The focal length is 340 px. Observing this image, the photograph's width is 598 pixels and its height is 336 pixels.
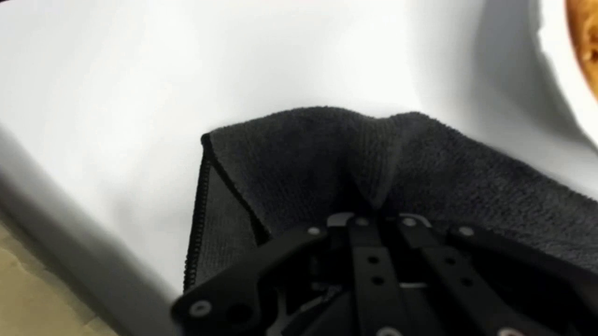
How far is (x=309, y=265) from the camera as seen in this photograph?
11.8 centimetres

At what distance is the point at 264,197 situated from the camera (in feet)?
0.518

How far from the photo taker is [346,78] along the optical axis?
176 millimetres

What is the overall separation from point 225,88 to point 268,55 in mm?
29

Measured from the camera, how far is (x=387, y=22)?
0.172 meters

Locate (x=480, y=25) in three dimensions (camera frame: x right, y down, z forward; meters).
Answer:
(0.086, -0.070, 0.166)

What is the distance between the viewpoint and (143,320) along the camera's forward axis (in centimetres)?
19.6

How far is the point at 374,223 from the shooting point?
12.8 centimetres

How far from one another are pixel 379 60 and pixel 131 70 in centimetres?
13.7

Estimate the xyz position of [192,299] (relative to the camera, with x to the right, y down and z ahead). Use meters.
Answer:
(-0.028, 0.033, 0.088)

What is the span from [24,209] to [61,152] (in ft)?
0.145

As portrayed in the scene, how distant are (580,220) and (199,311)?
16.1 cm

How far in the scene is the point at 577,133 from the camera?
16.1 centimetres

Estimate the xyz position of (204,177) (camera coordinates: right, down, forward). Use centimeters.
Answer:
(-4.9, 0.4, 17.3)

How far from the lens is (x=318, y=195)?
0.504 ft

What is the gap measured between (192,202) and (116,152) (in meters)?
0.054

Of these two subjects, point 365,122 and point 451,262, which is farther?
point 365,122

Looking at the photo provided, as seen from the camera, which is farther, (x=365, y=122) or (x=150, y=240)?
(x=150, y=240)

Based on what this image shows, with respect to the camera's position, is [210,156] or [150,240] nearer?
[210,156]

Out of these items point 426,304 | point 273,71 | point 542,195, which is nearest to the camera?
point 426,304

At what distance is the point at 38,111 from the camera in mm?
205

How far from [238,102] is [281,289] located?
0.113 metres

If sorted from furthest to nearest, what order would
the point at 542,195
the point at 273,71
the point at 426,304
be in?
the point at 273,71 → the point at 542,195 → the point at 426,304
